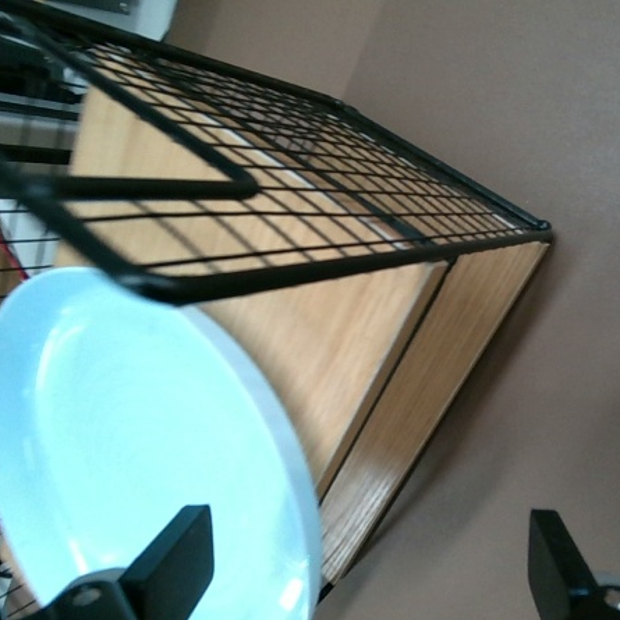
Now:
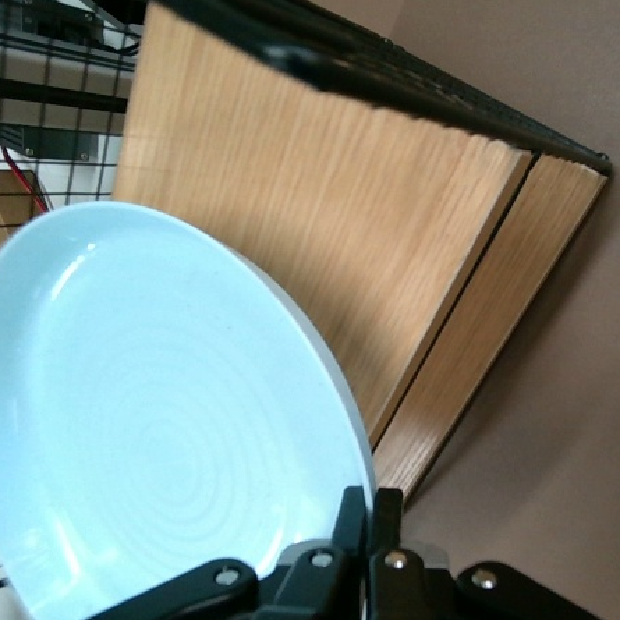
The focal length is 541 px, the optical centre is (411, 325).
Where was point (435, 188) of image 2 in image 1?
[354, 293]
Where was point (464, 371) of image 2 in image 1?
[414, 424]
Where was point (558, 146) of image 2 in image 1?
[483, 240]
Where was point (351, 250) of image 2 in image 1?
[280, 342]
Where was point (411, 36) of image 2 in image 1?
[364, 98]
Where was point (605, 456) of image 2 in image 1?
[551, 508]
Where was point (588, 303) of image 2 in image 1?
[533, 361]
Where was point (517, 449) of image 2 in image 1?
[468, 498]
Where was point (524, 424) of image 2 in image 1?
[474, 474]
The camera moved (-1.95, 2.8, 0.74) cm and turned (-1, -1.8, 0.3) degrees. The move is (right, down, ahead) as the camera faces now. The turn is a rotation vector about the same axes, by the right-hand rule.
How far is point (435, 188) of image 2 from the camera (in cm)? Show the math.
Same point in image 1: (354, 293)
Lens distortion: small
Corrected for the turn = (354, 293) rotated by (1, 1.8, -0.3) degrees = (371, 284)
Shift in y = 284 - 188 = 96 px
Pixels from centre = 284 - 325 = -41 px
Depth = (focal length * move down - pixels from centre * move ahead) / shift = (541 * 2.8 - (-41) * 0.74) / 96 = (1514.8 - (-30.34)) / 96 = 1545.14 / 96 = 16.1 cm
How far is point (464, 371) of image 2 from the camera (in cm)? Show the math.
Same point in image 1: (414, 424)
Lens distortion: small
Corrected for the turn = (414, 424) rotated by (1, 1.8, -0.3) degrees = (431, 414)
Shift in y = 414 - 371 = 43 px
Pixels from centre = 414 - 325 = 89 px
Depth = (focal length * move down - pixels from centre * move ahead) / shift = (541 * 2.8 - 89 * 0.74) / 43 = (1514.8 - 65.86) / 43 = 1448.94 / 43 = 33.7 cm
